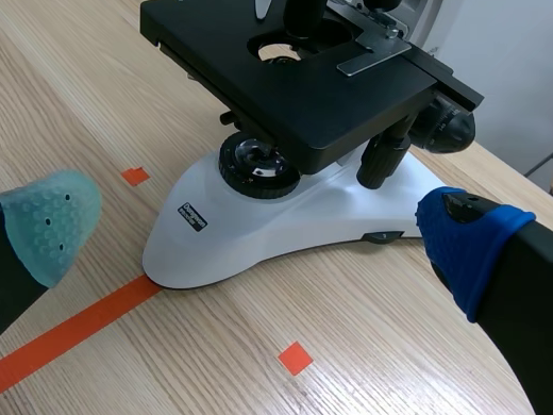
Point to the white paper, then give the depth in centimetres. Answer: Not found
